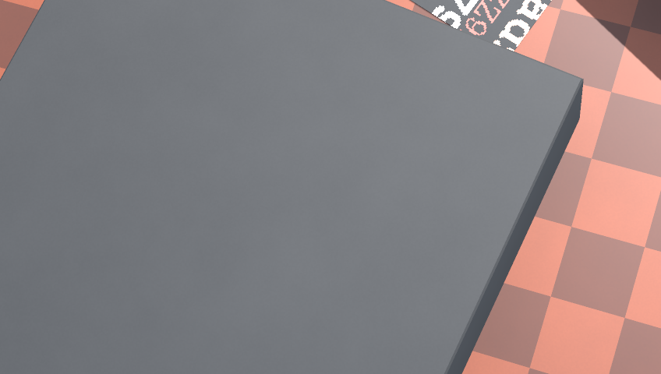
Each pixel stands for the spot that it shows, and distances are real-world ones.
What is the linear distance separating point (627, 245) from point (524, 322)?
1.96 inches

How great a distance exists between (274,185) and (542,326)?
0.382 feet

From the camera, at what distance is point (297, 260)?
0.562 meters

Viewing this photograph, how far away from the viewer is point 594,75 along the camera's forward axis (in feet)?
2.026

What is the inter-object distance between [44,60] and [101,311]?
0.103 meters

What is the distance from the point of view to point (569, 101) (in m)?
0.567

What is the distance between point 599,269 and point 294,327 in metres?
0.124

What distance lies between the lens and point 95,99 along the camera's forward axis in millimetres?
590

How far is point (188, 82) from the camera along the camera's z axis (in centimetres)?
58.7

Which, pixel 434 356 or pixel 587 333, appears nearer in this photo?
pixel 434 356

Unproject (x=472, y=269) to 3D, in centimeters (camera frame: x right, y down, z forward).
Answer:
(5.1, 2.9, 55.3)

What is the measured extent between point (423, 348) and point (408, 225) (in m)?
0.046

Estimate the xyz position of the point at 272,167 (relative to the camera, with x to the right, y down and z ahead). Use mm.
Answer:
(-22, -7, 574)

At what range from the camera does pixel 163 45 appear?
0.593m

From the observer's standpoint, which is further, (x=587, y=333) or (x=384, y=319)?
(x=587, y=333)

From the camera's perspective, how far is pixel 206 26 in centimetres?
59.3

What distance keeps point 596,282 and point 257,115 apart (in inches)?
5.69

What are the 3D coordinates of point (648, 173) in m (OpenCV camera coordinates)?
(0.124, -0.005, 0.603)

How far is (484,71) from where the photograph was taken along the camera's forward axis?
0.575m

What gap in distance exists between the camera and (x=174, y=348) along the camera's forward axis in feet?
1.830
